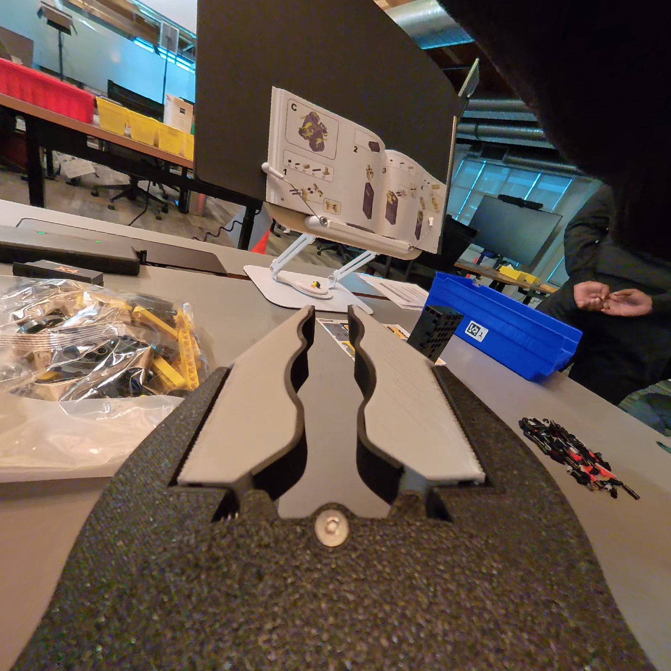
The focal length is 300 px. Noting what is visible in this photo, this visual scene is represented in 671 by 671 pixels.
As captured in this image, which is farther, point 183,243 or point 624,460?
point 183,243

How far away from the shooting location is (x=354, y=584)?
4.5 cm

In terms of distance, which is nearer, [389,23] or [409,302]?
[389,23]

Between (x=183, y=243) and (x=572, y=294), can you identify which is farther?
(x=572, y=294)

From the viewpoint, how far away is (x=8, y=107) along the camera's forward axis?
1.05 meters

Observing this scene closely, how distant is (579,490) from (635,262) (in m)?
0.78

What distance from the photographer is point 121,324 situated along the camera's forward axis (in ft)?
0.70

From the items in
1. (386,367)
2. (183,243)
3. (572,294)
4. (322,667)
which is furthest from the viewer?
(572,294)

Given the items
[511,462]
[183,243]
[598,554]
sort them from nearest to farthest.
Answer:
[511,462] → [598,554] → [183,243]

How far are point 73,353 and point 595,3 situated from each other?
0.29 metres

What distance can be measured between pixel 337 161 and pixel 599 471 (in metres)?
0.51

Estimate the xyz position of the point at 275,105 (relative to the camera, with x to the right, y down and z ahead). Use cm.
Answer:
(-6.8, -26.3, 34.2)

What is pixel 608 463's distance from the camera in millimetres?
382

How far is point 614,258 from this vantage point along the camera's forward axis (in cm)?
81.2

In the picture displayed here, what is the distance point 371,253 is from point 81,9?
23.348ft

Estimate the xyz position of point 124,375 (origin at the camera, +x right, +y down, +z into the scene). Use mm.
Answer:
(-140, 27, 196)

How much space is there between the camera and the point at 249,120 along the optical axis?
1.075 feet

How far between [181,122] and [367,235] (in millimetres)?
1826

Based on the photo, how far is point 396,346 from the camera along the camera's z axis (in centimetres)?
10.5

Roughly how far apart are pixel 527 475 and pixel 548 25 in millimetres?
121

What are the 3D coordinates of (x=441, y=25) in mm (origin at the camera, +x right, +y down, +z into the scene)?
(1053, -3088, 2984)

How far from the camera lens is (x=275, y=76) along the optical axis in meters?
0.34

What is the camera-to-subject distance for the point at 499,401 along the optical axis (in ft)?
1.46
